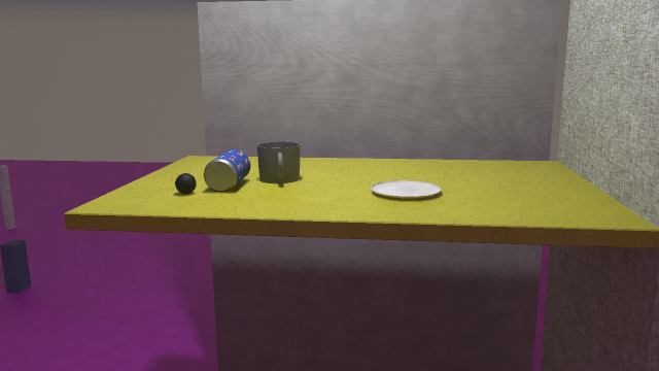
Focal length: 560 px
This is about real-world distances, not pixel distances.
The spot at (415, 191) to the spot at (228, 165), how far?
~0.363 metres

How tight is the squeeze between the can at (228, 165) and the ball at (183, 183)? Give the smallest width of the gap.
~0.016 metres

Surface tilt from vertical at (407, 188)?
~88 degrees

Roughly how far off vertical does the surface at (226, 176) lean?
~0 degrees

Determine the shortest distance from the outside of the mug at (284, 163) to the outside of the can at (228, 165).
~0.016 metres

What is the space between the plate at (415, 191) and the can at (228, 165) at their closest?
~0.258 metres

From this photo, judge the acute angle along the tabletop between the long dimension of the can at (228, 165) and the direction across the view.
~84 degrees

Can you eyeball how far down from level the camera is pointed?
~13 degrees

